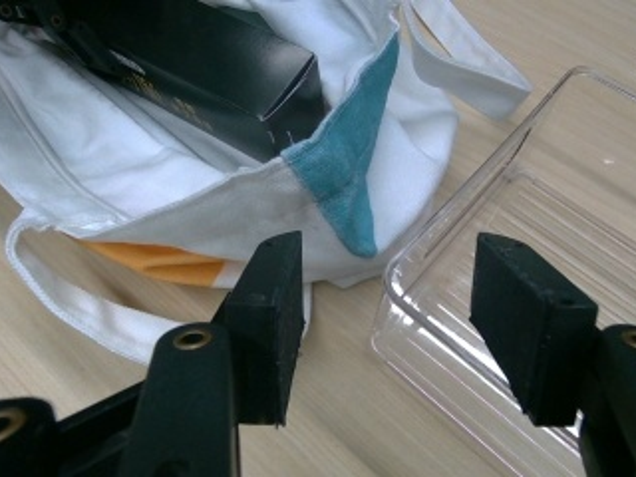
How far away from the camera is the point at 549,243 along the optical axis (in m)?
0.236

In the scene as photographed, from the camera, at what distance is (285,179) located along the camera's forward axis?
0.140 metres

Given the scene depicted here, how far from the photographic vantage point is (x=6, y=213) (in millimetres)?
247

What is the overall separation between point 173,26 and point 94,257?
13.0cm

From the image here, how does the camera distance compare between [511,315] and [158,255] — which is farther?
[158,255]

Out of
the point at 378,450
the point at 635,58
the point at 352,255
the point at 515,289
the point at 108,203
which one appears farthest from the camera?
the point at 635,58

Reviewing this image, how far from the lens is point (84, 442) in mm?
65

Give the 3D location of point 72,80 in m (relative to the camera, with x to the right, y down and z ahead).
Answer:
(-0.140, -0.091, 0.258)

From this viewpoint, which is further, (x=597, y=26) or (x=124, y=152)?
(x=597, y=26)

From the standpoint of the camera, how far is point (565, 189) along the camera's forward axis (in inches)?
10.04

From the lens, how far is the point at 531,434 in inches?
7.41

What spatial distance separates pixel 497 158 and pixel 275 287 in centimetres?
13.0

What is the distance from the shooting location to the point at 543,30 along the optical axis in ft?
1.096

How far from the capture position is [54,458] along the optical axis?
6.1 centimetres

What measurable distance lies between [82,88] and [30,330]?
0.136m

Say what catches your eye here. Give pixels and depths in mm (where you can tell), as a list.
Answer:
- bag (130, 169): 234 mm
- clear tray (627, 229)

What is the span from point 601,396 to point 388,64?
15.1 cm

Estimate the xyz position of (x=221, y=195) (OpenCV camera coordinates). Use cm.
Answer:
(-3.2, -1.4, 14.9)
